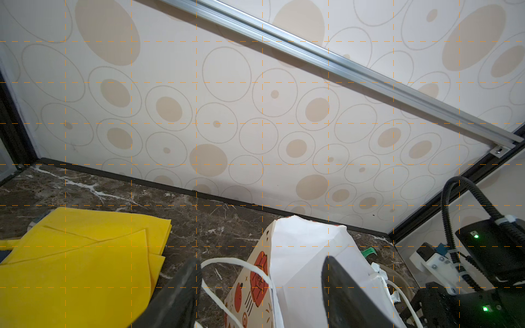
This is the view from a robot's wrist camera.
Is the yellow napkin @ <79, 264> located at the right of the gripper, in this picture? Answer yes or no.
no
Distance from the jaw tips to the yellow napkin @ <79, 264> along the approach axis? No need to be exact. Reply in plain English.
Around 5 inches forward.
